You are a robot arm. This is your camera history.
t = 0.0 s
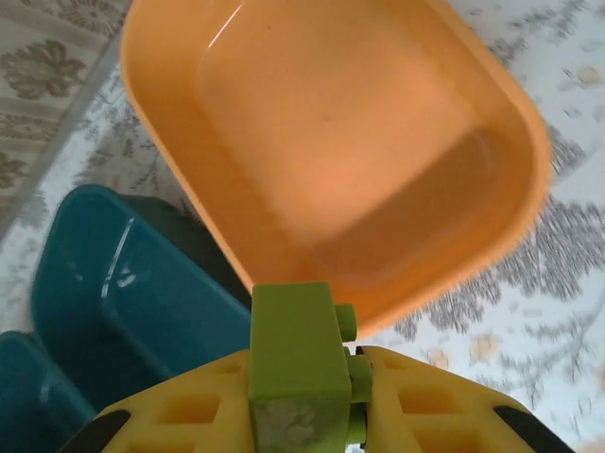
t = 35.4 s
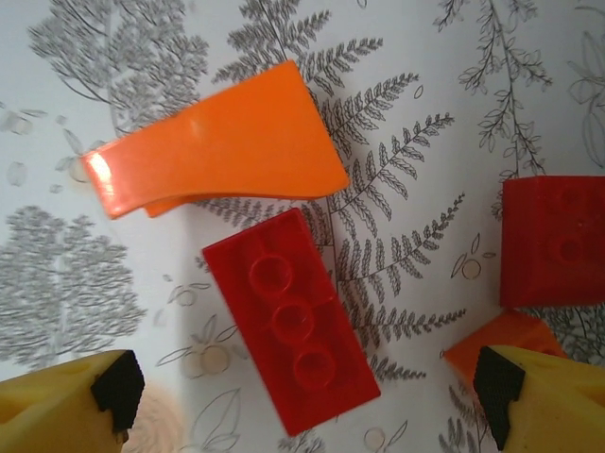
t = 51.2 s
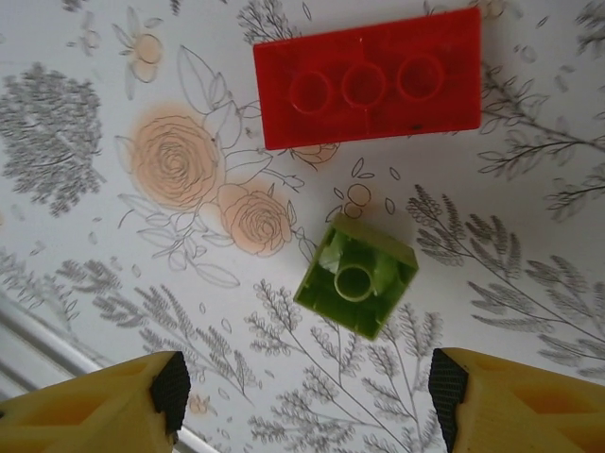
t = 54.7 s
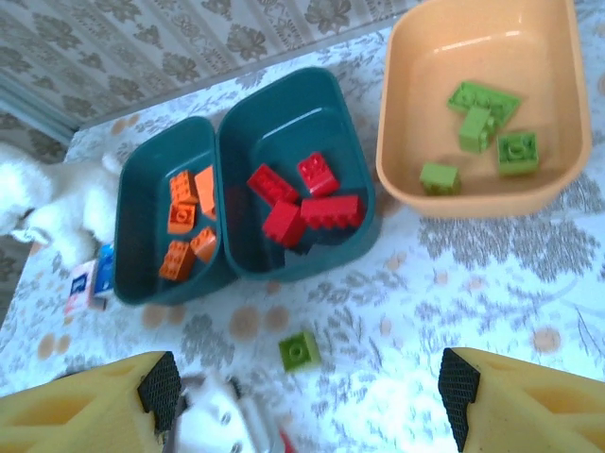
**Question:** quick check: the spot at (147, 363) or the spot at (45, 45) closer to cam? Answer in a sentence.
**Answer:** The spot at (147, 363) is the nearer one.

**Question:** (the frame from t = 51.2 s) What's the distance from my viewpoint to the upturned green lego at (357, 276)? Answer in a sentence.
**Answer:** It's roughly 0.126 metres from the lens.

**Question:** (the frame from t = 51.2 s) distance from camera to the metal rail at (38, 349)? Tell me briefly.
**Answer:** Approximately 0.191 metres.

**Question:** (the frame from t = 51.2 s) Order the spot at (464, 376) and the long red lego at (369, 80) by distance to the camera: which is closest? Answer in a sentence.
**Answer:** I'd say the spot at (464, 376).

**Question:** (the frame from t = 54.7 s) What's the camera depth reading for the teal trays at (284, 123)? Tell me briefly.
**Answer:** Estimated at 0.495 metres.

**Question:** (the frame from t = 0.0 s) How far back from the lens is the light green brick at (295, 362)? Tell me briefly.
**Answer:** Estimated at 0.072 metres.

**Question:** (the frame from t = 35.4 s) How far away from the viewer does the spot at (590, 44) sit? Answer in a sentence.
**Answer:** That's 0.136 metres.

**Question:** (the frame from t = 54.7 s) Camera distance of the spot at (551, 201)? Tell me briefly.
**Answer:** 0.316 metres or so.

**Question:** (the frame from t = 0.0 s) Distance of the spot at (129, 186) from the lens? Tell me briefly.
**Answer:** Maybe 0.334 metres.

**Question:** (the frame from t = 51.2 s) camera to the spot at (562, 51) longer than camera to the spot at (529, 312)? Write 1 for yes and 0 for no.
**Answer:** 0

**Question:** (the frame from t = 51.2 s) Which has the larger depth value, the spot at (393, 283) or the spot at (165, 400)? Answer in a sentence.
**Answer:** The spot at (393, 283) is farther.

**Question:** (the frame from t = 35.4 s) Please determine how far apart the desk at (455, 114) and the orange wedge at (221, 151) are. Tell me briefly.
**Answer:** About 0.087 metres, straight-line.

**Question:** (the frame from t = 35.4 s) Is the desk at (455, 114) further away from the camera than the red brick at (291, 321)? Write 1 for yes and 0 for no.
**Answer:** 1

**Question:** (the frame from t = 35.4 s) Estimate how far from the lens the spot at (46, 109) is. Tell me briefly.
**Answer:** 0.126 metres from the camera.

